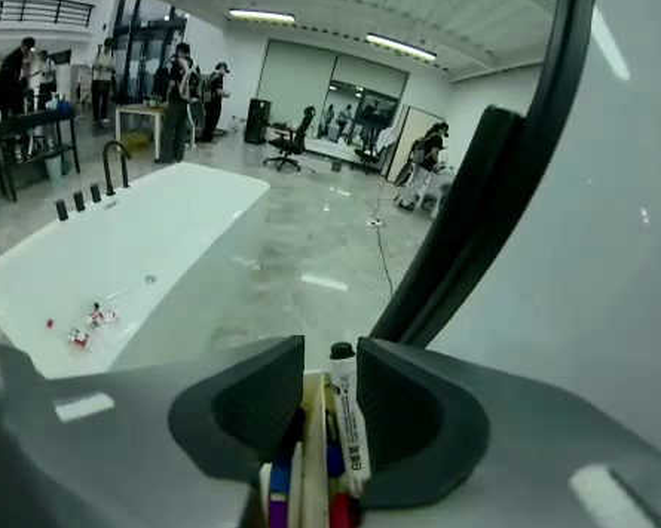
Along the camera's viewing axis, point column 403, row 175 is 3.40 m out.
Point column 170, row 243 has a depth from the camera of 0.79 m.
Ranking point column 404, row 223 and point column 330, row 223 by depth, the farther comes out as point column 404, row 223.
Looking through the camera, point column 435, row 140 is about 2.94 m away.
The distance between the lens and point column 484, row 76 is 2.61 m.
